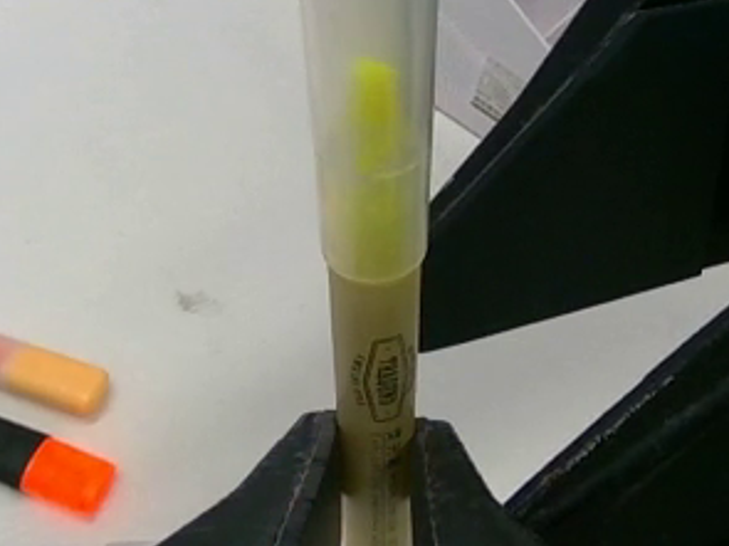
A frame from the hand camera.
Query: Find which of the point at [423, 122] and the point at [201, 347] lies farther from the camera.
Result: The point at [201, 347]
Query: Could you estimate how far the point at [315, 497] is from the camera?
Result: 4.3 inches
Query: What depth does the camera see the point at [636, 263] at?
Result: 6.2 inches
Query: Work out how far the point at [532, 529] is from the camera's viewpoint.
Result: 4.1 inches
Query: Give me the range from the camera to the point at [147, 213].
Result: 20.8 inches
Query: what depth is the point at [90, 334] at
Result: 18.8 inches
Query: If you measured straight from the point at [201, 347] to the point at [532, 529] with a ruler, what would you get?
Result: 15.5 inches
